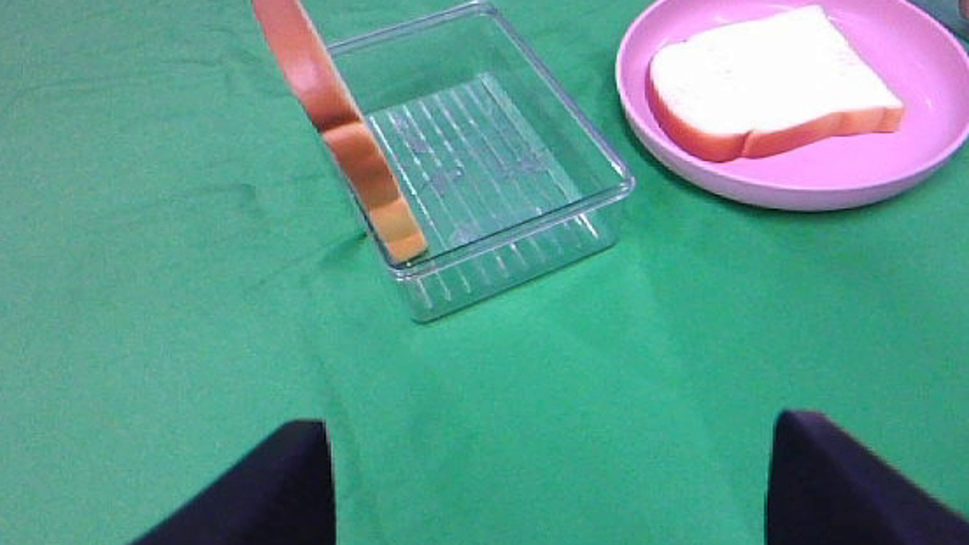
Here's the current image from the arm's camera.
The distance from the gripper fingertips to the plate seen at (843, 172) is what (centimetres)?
~41.9 cm
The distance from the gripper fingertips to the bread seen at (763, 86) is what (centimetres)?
~43.7 cm
